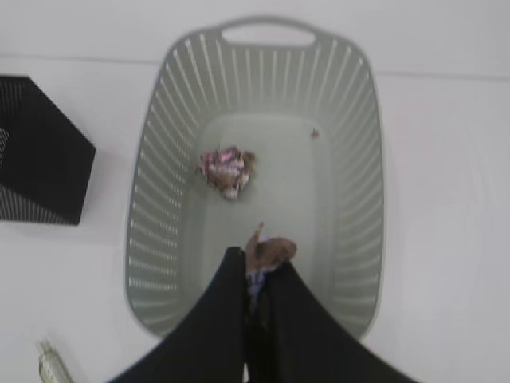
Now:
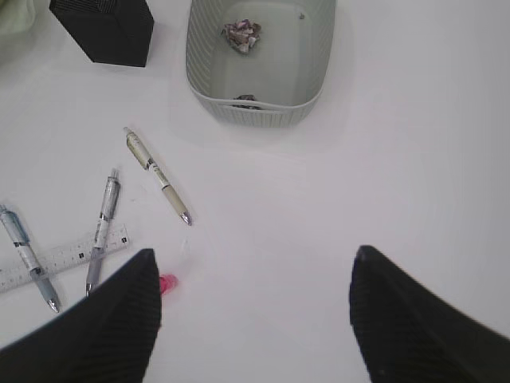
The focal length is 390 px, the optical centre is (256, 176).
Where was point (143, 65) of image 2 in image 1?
[77, 220]
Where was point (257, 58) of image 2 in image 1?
[253, 204]
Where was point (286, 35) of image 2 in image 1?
[294, 164]
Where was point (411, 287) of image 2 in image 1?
on the gripper
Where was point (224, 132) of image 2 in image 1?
hidden
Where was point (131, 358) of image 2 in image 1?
on the gripper
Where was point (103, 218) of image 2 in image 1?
out of view
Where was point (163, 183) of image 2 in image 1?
out of view
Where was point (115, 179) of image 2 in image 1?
out of view
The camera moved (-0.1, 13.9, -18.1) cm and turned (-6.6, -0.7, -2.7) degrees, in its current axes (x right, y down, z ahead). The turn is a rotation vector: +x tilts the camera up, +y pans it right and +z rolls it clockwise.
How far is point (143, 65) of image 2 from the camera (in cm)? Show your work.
In image 1: (77, 220)
Lens distortion: small
Corrected for the turn = (77, 220) rotated by (6.6, 0.7, 2.7) degrees = (83, 167)
Shift in y = 167 - 65 = 102 px
Pixels from centre = 167 - 176 = -9 px
Depth = (focal length × move down - pixels from centre × move ahead) / shift = (390 × 13.9 - (-9) × (-18.1)) / 102 = (5421 - 162.9) / 102 = 5258.1 / 102 = 51.6 cm
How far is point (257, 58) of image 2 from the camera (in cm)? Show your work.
In image 1: (253, 204)
Lens distortion: small
Corrected for the turn = (253, 204) rotated by (6.6, 0.7, 2.7) degrees = (258, 159)
Shift in y = 159 - 58 = 101 px
Pixels from centre = 159 - 176 = -17 px
Depth = (focal length × move down - pixels from centre × move ahead) / shift = (390 × 13.9 - (-17) × (-18.1)) / 101 = (5421 - 307.7) / 101 = 5113.3 / 101 = 50.6 cm
